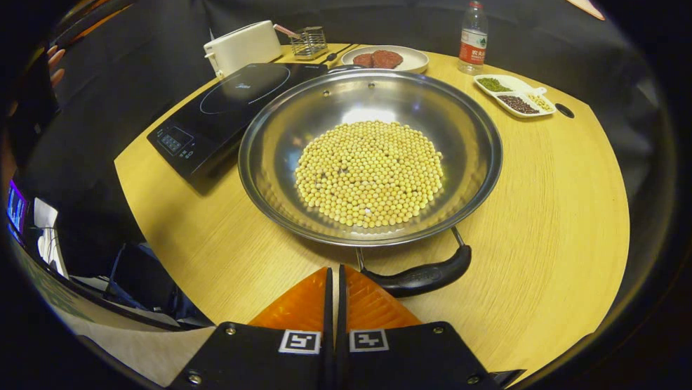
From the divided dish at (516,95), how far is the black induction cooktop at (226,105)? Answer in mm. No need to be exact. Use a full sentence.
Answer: The real-world distance between the divided dish at (516,95) and the black induction cooktop at (226,105) is approximately 563 millimetres.
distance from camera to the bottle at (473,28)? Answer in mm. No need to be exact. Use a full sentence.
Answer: From the lens, the bottle at (473,28) is about 293 millimetres away.
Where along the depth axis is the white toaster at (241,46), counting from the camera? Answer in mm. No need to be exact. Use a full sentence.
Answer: From where the picture was taken, the white toaster at (241,46) is about 423 millimetres away.
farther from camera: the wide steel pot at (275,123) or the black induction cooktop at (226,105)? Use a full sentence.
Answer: Of the wide steel pot at (275,123) and the black induction cooktop at (226,105), the more distant from the viewpoint is the black induction cooktop.
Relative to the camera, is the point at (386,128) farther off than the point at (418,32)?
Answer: nope
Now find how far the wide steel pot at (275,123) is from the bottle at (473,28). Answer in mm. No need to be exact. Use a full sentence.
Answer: From the bottle at (473,28) to the wide steel pot at (275,123) it is 478 millimetres.
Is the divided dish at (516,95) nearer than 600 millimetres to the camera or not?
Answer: yep
